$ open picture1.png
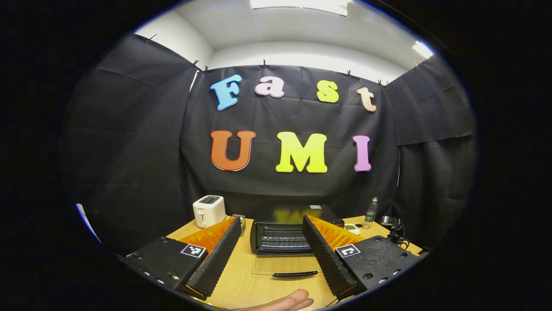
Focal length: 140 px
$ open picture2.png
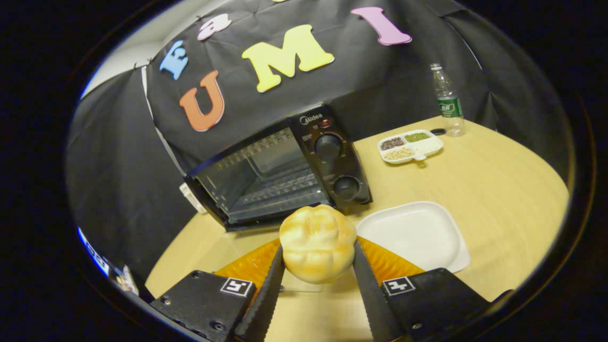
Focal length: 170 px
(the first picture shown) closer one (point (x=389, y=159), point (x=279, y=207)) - Point (x=279, y=207)
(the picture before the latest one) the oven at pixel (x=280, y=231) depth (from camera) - 56.1 cm
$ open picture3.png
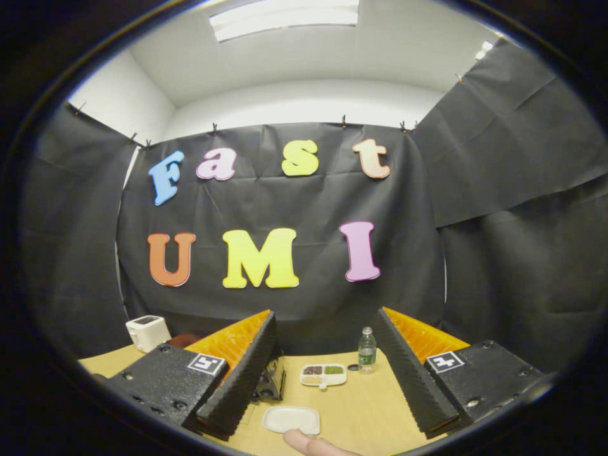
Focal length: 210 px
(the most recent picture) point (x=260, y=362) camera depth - 9.6 cm
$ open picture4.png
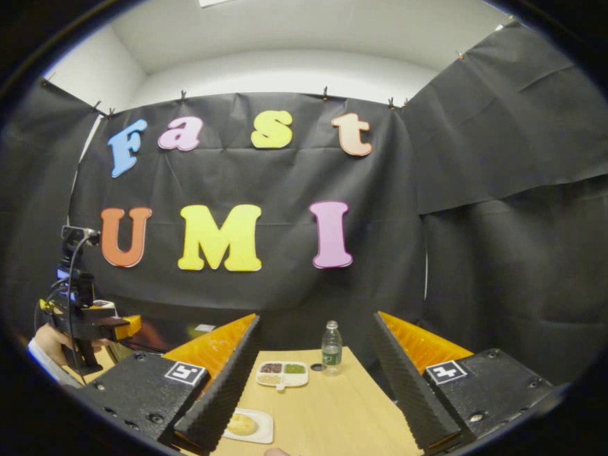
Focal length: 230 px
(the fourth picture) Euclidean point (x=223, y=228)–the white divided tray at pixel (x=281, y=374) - 67.3 cm
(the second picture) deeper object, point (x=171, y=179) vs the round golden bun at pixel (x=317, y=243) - Point (x=171, y=179)
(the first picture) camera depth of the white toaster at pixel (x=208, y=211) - 54.0 cm
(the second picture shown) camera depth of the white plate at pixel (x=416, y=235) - 18.3 cm
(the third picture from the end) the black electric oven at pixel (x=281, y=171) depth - 48.8 cm
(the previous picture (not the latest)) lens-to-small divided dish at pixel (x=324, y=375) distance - 53.3 cm
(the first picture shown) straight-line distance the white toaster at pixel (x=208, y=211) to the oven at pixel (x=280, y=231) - 34.9 cm
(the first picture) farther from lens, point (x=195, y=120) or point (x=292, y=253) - Point (x=195, y=120)
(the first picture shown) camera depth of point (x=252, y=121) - 86.8 cm
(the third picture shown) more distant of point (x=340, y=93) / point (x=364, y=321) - Point (x=340, y=93)
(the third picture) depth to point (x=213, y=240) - 94.5 cm
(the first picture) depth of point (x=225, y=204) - 79.8 cm
